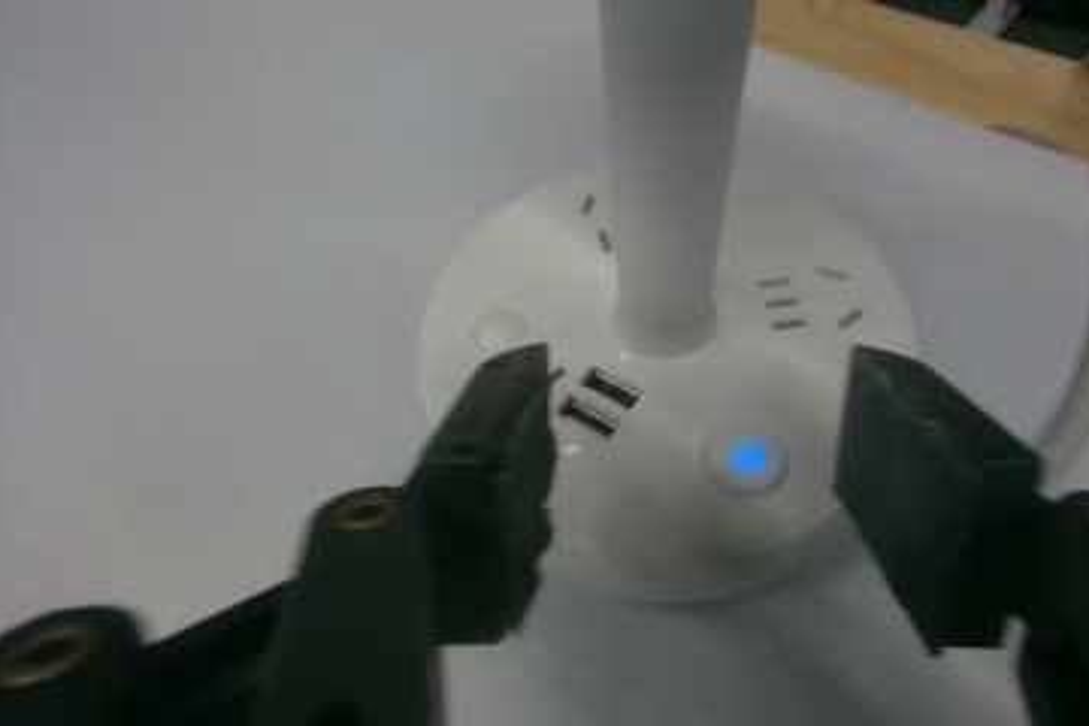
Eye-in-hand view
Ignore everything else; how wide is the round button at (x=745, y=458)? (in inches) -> 0.6
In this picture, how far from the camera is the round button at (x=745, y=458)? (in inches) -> 5.2
